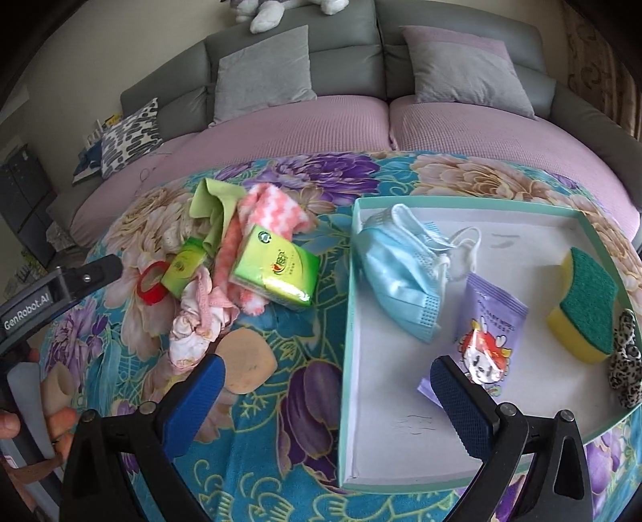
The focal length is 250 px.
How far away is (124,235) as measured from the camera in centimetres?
33.9

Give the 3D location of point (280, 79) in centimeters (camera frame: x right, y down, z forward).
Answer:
(-15.0, -67.7, 60.2)

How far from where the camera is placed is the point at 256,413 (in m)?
0.158

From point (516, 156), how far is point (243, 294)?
50.9 cm

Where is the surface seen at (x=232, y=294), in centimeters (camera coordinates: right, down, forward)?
(-8.1, 0.9, 20.3)

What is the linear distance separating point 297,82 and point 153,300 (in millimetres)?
784

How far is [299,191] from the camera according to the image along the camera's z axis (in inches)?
11.94

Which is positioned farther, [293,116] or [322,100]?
[322,100]

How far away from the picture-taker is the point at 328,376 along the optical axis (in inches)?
6.57

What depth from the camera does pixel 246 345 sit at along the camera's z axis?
17.4cm

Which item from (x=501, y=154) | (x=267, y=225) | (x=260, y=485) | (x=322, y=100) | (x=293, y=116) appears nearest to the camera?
(x=260, y=485)

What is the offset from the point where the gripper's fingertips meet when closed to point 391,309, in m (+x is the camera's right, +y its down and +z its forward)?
(0.045, -0.018, 0.040)

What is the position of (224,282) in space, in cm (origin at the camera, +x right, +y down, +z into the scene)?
(-8.8, -0.1, 20.2)

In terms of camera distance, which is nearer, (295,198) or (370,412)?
(370,412)

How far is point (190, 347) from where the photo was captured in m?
0.153

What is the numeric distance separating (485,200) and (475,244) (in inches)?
2.47

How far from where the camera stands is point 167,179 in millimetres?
489

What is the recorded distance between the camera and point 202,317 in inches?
6.34

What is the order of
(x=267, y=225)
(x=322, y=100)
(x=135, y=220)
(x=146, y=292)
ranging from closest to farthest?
(x=267, y=225), (x=146, y=292), (x=135, y=220), (x=322, y=100)

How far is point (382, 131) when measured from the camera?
1.517 ft

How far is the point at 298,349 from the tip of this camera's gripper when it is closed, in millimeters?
59

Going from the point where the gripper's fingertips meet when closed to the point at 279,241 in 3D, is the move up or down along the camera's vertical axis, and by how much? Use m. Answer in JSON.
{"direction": "up", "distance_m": 0.070}

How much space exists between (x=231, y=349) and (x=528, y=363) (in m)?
0.228

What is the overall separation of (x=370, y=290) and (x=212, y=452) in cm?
18.1

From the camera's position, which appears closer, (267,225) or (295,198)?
(267,225)

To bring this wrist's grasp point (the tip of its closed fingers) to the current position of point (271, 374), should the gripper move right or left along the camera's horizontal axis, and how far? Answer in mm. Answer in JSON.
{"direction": "left", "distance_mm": 41}

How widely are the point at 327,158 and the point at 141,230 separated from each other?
0.340 metres
